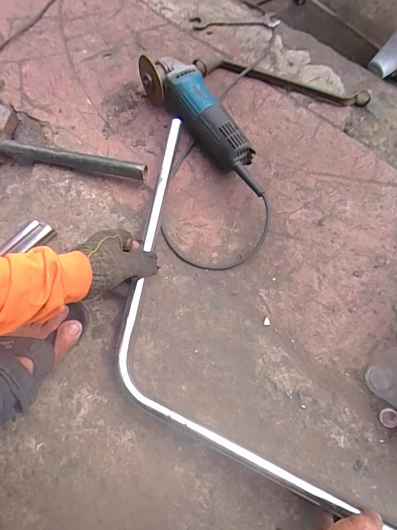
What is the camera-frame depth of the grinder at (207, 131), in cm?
57.9
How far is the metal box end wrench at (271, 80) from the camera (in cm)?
60.4
